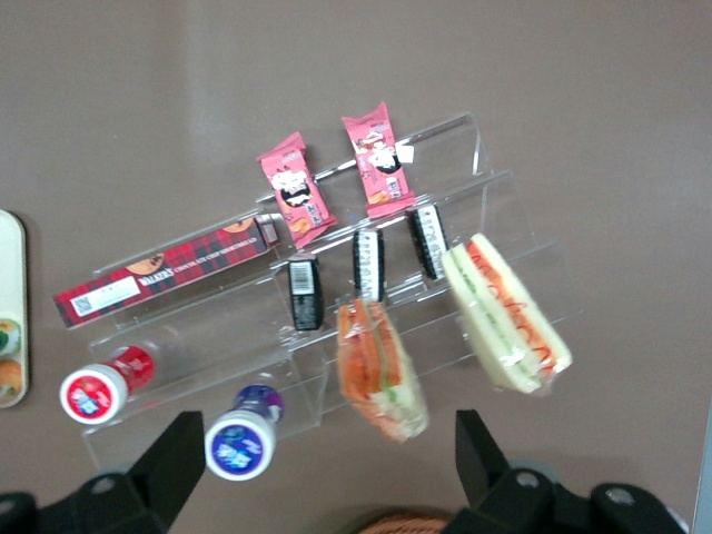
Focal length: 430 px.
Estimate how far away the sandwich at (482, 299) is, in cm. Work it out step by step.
Real span ≈ 14.7 cm
Endpoints: (449, 251), (546, 388)
Span in the image = √((546 - 449)² + (388 - 251)²) = 168 px
Depth = focal length × real span / span in the image = 430 × 14.7 / 168 = 37.6 cm
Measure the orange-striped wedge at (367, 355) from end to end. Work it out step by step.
Real span ≈ 14.2 cm
Endpoints: (346, 304), (403, 441)
Span in the image = √((403 - 346)² + (441 - 304)²) = 148 px
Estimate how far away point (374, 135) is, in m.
0.484
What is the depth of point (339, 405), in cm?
58.3
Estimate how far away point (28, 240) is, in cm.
55.9
